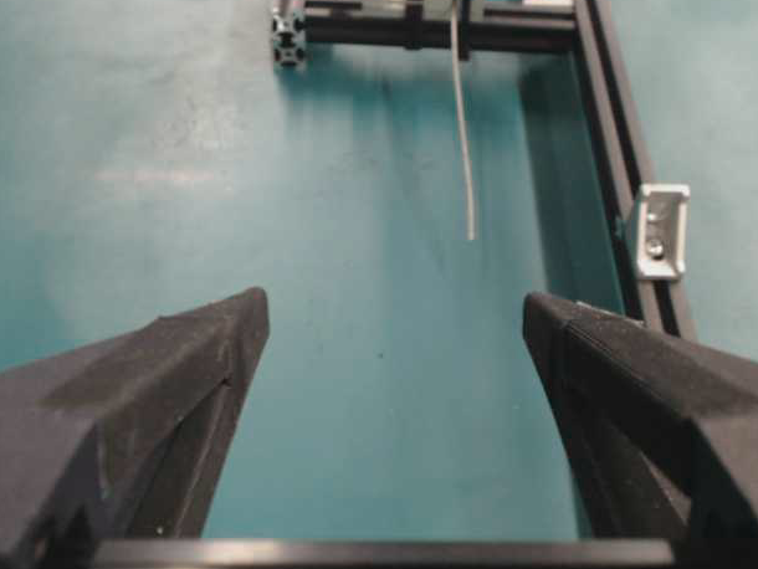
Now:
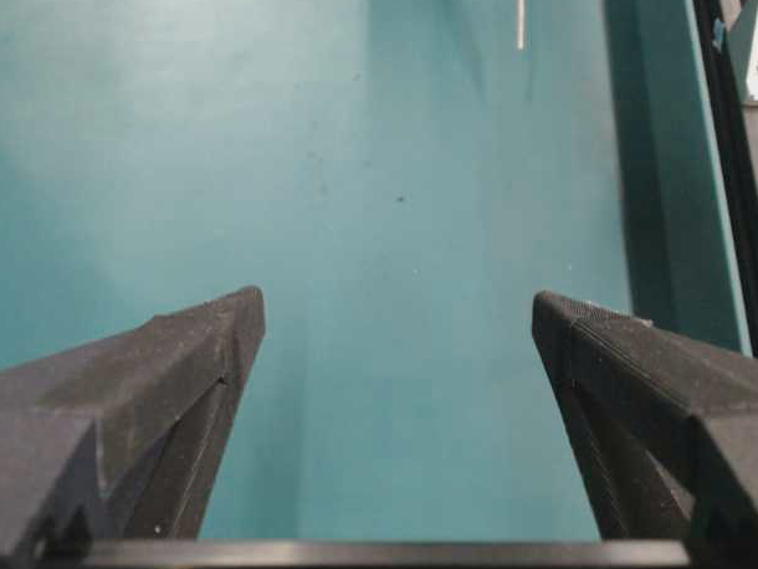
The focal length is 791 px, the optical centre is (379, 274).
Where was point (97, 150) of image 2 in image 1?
[140, 321]
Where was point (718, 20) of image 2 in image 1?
[618, 217]
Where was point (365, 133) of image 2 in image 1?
[352, 305]
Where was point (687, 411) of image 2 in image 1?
on the gripper
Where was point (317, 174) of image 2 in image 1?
[314, 337]
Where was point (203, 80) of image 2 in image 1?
[224, 266]
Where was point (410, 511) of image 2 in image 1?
out of view
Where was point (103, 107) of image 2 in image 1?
[146, 287]
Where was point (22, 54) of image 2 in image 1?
[82, 247]
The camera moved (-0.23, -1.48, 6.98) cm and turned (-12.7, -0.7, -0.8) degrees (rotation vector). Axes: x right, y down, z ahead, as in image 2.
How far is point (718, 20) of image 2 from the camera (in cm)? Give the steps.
In image 1: (618, 217)
Lens distortion: small
Corrected for the turn = (618, 217) rotated by (12.7, 0.7, 0.8) degrees = (641, 38)
Shift in x = 641 - 718 = -77 px
Pixels from centre = 641 - 379 = 262 px
Depth = (focal length * move right - pixels from centre * move ahead) / shift = (791 * (-0.23) - 262 * 6.98) / (-77) = (-181.93 - 1828.76) / (-77) = -2010.69 / (-77) = 26.1 cm
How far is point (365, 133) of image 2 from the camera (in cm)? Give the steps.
In image 1: (352, 305)
Lens distortion: small
Corrected for the turn = (352, 305) rotated by (12.7, 0.7, 0.8) degrees = (362, 128)
Shift in y = 128 - 133 = -5 px, too small to triangulate
Depth ~ 27.5 cm
